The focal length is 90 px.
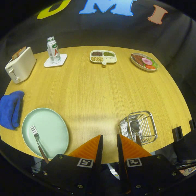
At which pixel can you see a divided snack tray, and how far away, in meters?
[103,57], 0.469 meters

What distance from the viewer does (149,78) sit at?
0.40 metres

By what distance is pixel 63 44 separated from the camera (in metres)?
0.52

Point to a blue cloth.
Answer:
(9,109)

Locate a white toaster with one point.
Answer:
(20, 65)

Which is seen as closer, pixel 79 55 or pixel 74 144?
pixel 74 144

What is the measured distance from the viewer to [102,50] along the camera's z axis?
0.52 metres

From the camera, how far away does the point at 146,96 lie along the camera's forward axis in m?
0.34

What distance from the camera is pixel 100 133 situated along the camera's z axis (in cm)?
26.0

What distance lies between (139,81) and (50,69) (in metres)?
0.47

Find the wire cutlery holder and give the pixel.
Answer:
(146, 123)

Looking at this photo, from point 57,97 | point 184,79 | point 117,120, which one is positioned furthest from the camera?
point 184,79

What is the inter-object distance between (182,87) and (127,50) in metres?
0.57

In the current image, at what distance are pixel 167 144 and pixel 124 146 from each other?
29.4 cm

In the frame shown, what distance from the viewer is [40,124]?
254 millimetres

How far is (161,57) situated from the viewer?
1.868ft

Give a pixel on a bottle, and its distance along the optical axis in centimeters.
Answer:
(53, 50), 34.5 centimeters

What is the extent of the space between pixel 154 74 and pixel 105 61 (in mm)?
294

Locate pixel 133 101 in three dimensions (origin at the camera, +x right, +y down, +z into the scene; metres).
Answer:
(0.136, 0.015, 0.327)

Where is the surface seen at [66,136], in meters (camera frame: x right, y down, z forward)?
(-0.099, 0.130, 0.237)

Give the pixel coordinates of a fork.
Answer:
(37, 138)

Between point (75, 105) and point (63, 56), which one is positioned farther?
point (63, 56)

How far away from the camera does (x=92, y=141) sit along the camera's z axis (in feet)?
0.38
